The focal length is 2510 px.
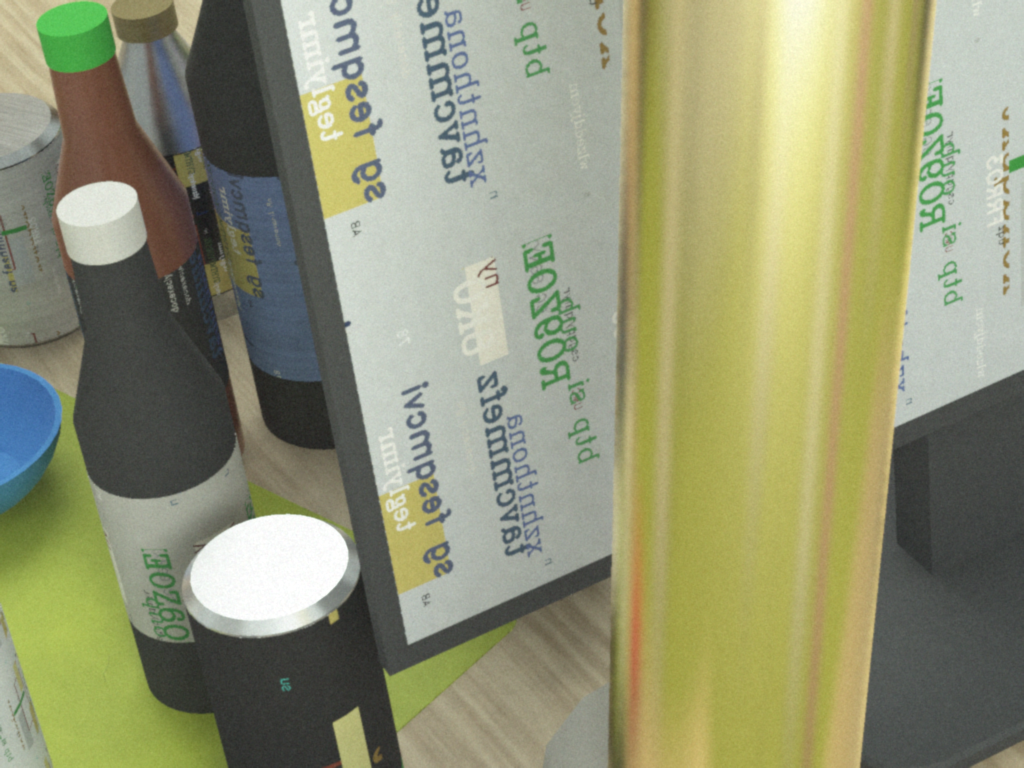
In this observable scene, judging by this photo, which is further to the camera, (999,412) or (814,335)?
(999,412)

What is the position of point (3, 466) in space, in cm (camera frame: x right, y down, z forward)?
(-23.9, 3.9, 118.2)

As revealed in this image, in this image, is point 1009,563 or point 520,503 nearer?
point 520,503

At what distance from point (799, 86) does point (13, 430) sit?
743 mm

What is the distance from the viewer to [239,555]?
0.922 meters

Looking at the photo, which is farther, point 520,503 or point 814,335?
point 520,503

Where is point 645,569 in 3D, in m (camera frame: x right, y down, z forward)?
(0.032, 0.045, 0.605)

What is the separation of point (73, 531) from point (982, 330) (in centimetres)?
42.9

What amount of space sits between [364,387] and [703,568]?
0.857ft

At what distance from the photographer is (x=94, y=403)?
0.954 m

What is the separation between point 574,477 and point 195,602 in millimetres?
144

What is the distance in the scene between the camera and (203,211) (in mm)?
1229

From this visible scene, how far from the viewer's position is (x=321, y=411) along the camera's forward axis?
115.7 cm

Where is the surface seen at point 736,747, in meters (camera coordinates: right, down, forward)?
(0.056, 0.090, 0.621)

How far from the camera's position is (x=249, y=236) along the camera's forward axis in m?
1.105

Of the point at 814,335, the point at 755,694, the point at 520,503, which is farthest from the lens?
the point at 520,503

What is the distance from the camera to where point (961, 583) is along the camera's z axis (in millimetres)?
1029

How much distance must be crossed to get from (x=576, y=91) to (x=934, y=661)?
31.0cm

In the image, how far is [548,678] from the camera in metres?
1.028

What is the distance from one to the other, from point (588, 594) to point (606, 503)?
162 mm

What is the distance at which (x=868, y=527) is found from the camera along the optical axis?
0.599m

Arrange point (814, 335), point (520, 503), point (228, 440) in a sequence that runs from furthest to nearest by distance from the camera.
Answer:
1. point (228, 440)
2. point (520, 503)
3. point (814, 335)

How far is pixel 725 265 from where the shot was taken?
21.35 inches
